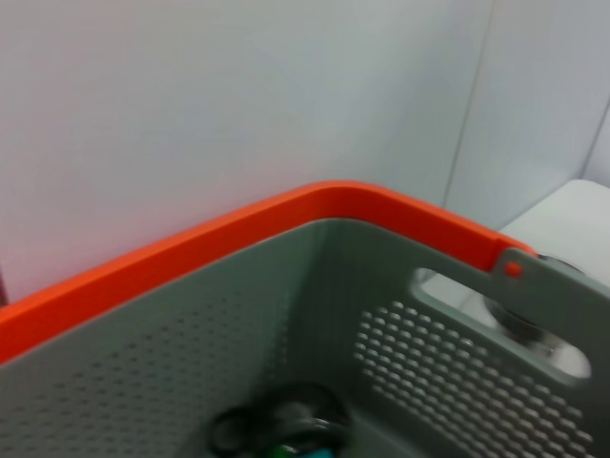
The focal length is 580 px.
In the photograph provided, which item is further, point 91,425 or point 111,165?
point 91,425

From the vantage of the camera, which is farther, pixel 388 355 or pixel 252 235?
pixel 388 355

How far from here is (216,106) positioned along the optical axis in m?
0.303

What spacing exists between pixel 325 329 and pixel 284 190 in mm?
111

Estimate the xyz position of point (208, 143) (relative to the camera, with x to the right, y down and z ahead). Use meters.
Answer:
(-0.048, -0.048, 0.310)

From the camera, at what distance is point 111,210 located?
0.286 metres

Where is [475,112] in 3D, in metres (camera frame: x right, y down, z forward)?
(0.154, -0.105, 0.510)

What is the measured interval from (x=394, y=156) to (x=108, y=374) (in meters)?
0.260

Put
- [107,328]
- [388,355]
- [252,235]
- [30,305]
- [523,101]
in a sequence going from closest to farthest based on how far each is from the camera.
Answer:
[30,305], [107,328], [252,235], [388,355], [523,101]

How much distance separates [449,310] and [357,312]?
6.7 cm

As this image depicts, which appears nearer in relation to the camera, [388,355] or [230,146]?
[230,146]

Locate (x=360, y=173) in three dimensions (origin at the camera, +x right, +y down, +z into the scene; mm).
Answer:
(46, -44, 426)

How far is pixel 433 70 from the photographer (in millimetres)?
432

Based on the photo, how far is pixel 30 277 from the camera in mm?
272

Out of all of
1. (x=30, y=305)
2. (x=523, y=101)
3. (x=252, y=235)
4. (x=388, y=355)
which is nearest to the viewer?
(x=30, y=305)

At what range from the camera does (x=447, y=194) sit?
54.6 cm

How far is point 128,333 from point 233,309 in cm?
7.4

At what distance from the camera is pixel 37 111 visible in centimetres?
23.9

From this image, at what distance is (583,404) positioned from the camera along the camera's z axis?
0.319 meters

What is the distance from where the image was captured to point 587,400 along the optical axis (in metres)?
0.316

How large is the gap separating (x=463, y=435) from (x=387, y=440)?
63 mm

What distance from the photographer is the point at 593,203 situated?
0.756 meters

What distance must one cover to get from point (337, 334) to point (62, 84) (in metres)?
0.256
